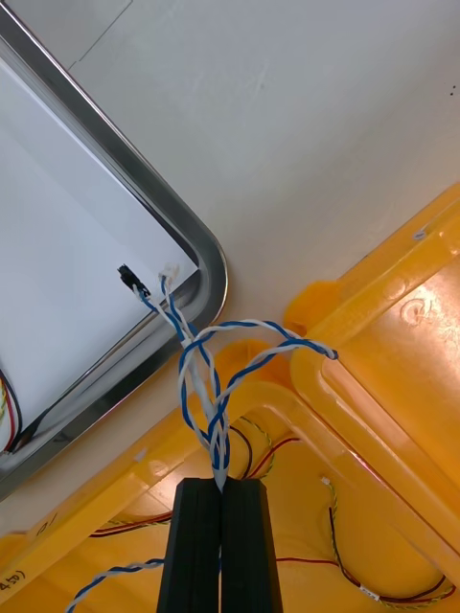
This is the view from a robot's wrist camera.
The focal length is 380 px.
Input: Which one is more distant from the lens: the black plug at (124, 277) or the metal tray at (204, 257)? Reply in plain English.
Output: I'd go with the black plug.
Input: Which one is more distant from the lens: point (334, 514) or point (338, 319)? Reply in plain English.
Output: Point (334, 514) is the farther one.
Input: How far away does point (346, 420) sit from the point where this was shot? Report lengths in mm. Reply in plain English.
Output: The depth is 190 millimeters.
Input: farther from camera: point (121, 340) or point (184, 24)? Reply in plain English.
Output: Probably point (121, 340).
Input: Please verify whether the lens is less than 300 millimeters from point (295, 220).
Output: yes
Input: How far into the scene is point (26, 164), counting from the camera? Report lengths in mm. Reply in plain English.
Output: The depth is 206 millimeters.
